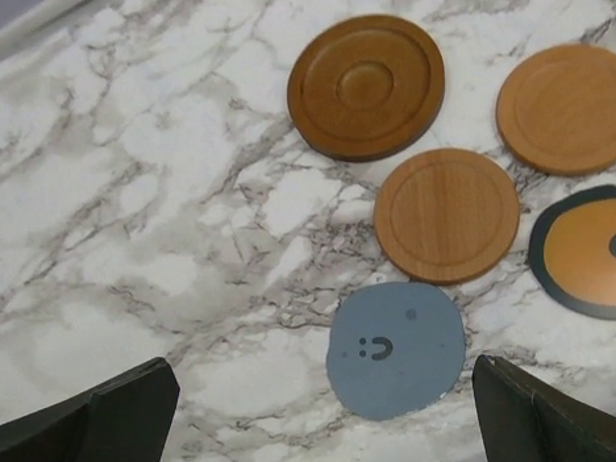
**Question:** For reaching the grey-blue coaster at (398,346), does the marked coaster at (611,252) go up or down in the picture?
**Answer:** down

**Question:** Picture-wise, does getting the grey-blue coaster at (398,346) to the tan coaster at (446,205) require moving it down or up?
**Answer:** up

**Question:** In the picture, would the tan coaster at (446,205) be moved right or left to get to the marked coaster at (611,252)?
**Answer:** right

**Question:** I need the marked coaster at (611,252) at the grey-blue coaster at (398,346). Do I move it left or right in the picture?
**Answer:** left

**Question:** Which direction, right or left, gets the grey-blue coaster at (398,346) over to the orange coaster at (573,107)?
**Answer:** right

